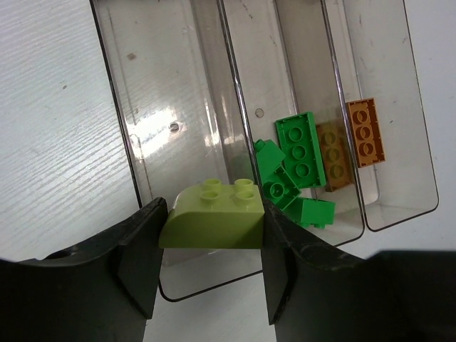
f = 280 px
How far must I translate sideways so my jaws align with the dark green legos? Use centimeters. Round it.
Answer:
7 cm right
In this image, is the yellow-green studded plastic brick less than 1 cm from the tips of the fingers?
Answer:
no
